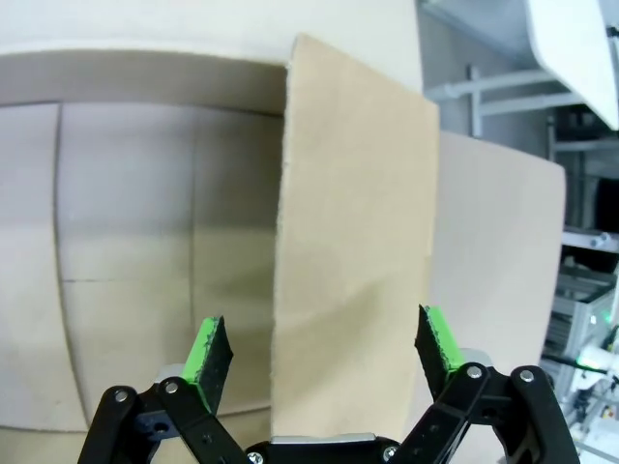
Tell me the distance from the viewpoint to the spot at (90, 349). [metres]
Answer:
0.214 metres
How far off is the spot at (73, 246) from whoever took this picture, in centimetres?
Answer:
20.4 centimetres
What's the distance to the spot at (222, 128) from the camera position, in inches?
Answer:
9.6 inches
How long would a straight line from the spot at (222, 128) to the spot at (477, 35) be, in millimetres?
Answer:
1864 millimetres
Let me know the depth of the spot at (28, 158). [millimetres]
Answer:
178 millimetres
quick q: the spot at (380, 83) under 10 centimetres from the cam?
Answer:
Nope
